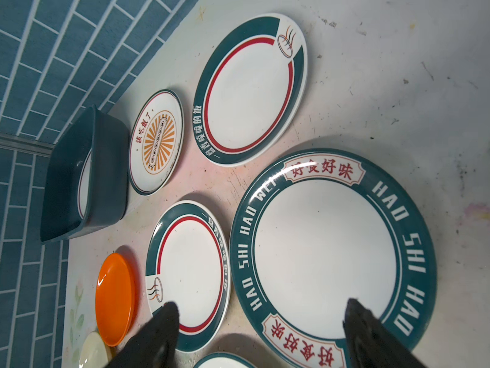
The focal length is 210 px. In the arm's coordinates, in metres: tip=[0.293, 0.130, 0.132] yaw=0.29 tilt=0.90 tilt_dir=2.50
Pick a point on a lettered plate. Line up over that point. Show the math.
Lettered plate: pixel (331, 238)
Going straight down, the gripper lands at: (333, 275)
Gap right in the picture ≈ 0.001 m
Gap up in the picture ≈ 0.031 m
Picture right, in the arm's axes = (cos(yaw), sin(yaw)) = (cos(0.29), sin(0.29)) = (0.958, 0.286)
Picture up, in the arm's axes = (-sin(yaw), cos(yaw)) = (-0.286, 0.958)
Move = gap right × picture right + gap up × picture up = 0.001 × (0.958, 0.286) + 0.031 × (-0.286, 0.958) = (-0.008, 0.030) m
Goal = tip + move = (0.293, 0.130) + (-0.008, 0.030) = (0.285, 0.160) m
Distance to move = √((-0.008)² + 0.030²) = 0.031 m
Lined up already (within 0.02 m)? 0.031 ≥ 0.02, so no
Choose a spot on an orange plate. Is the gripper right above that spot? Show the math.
Orange plate: pixel (115, 288)
Going straight down, the gripper lands at: (333, 275)
Gap right in the picture ≈ -0.426 m
Gap up in the picture ≈ -0.058 m
Picture right, in the arm's axes = (cos(yaw), sin(yaw)) = (cos(0.29), sin(0.29)) = (0.958, 0.286)
Picture up, in the arm's axes = (-sin(yaw), cos(yaw)) = (-0.286, 0.958)
Move = gap right × picture right + gap up × picture up = -0.426 × (0.958, 0.286) + (-0.058) × (-0.286, 0.958) = (-0.392, -0.177) m
Goal = tip + move = (0.293, 0.130) + (-0.392, -0.177) = (-0.099, -0.047) m
Distance to move = √((-0.392)² + (-0.177)²) = 0.430 m
Lined up (within 0.02 m)? 0.430 ≥ 0.02, so no
